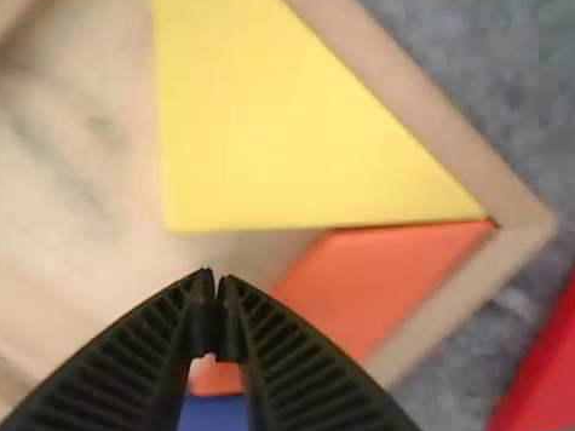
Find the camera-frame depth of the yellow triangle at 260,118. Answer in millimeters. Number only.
112
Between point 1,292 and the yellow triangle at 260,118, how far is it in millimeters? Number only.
70
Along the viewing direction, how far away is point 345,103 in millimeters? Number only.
114
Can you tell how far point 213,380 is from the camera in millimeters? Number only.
124
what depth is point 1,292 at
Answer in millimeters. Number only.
120
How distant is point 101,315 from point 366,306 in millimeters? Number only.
61
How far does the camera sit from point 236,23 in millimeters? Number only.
107
